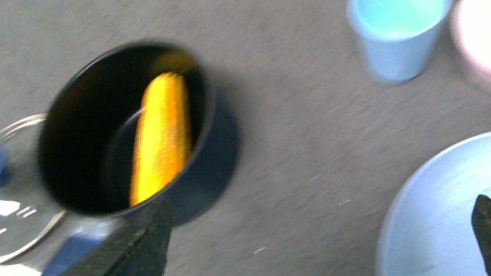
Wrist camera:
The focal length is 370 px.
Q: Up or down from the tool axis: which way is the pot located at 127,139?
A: Down
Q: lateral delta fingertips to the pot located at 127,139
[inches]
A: Left: 7.2 in
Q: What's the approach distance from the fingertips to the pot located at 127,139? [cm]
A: About 26.5 cm
